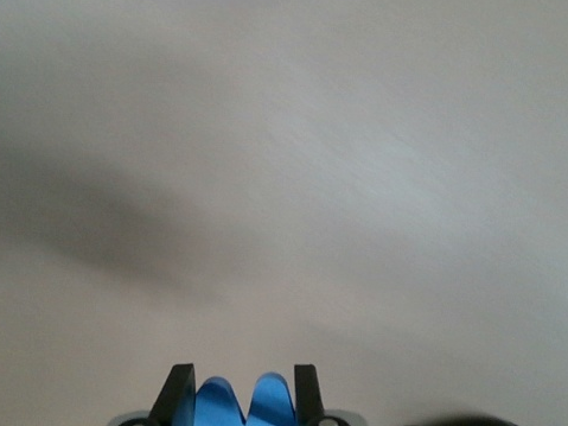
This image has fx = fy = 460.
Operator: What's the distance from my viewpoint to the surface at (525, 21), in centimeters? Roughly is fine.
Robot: 27
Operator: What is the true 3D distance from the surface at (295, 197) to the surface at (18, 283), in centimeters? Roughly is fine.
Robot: 17
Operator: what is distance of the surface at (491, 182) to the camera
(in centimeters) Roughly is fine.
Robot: 29
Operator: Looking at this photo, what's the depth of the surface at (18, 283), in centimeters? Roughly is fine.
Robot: 26
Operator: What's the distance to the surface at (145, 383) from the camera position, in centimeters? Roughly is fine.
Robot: 29
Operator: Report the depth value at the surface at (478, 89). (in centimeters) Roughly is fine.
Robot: 28
